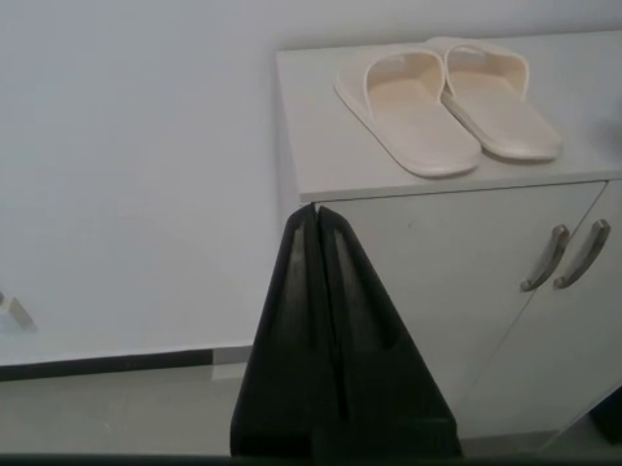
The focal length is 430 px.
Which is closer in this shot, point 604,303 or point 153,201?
point 604,303

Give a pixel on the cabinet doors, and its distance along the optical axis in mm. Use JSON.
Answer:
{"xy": [438, 272], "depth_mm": 436}

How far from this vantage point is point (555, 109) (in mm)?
448

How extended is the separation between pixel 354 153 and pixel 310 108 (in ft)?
0.292

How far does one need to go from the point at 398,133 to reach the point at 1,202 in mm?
635

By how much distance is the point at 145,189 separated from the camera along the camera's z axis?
0.666m

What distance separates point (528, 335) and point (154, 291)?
66.2 centimetres

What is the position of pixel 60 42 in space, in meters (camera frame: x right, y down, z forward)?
(-0.314, -0.239, 0.505)

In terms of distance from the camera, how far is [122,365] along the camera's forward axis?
1.000 m

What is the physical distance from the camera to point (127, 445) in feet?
2.917

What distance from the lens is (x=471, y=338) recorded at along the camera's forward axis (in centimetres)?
54.8

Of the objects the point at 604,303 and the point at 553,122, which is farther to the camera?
the point at 604,303

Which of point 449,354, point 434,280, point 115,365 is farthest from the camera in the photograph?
point 115,365

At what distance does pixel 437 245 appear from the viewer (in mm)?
406

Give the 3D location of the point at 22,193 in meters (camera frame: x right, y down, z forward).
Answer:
(-0.461, -0.063, 0.638)

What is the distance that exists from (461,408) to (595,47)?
0.562 meters

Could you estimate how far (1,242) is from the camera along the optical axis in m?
0.698

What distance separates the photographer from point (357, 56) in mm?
494

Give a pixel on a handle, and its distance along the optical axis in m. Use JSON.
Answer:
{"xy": [587, 262], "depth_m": 0.441}
